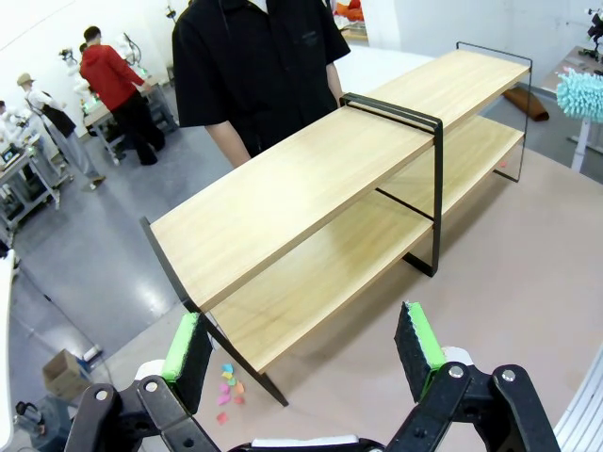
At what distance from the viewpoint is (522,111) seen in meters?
2.234

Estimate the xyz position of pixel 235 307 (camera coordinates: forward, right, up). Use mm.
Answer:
(558, -111, -128)

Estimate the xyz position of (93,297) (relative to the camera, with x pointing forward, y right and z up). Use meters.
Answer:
(2.146, -1.511, -0.482)

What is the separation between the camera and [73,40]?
351.4cm

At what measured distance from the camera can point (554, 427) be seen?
0.395 metres

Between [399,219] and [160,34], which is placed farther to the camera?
[160,34]

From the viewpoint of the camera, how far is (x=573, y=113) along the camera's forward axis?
1.844 feet

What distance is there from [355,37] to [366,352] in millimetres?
2482

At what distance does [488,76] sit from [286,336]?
24.65 inches

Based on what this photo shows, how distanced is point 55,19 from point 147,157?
2851mm

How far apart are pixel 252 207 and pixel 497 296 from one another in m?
0.521

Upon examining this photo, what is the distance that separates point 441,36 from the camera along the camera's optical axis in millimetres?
1992

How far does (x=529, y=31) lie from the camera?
2354 mm

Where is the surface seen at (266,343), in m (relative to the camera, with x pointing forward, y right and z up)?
(0.497, -0.053, -0.170)

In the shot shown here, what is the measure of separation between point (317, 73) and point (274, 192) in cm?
48.5

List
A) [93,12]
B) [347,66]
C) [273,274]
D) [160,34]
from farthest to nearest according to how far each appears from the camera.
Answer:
[160,34] → [93,12] → [347,66] → [273,274]

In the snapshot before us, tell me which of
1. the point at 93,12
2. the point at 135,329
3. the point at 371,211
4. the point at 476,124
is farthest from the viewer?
the point at 93,12

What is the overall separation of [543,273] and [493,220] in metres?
0.188

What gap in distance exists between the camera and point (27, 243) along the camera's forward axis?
301.8 centimetres

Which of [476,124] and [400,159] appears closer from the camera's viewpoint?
[400,159]

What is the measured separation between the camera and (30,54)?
3.189 meters

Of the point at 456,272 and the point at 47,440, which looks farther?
the point at 47,440

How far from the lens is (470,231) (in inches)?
29.18
